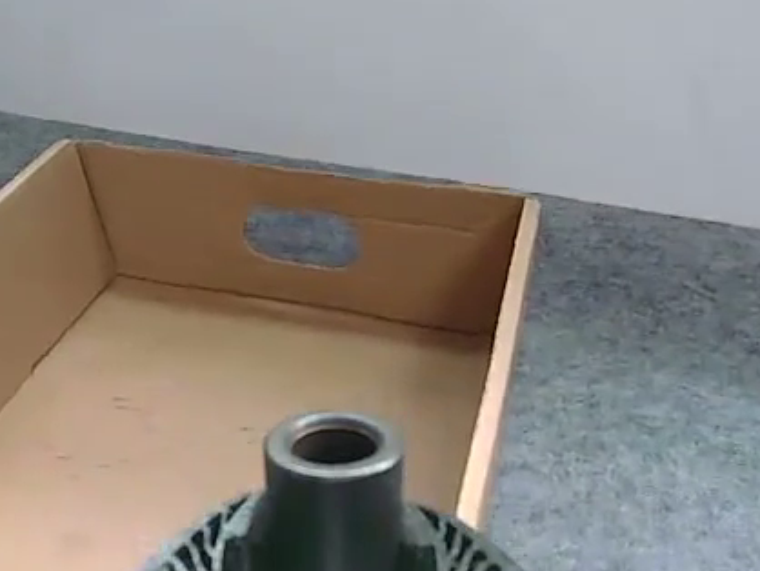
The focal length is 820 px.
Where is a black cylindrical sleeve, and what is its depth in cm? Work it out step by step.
Pixel: (333, 479)
Edge pixels: (266, 550), (399, 550)
Span in pixels = 399 − 266 = 133 px
Real span ≈ 1.8 cm
Depth = focal length × real span / span in pixels = 820 × 1.8 / 133 = 11.1 cm
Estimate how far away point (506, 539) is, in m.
0.27
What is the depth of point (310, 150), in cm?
44.5
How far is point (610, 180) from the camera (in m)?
0.41
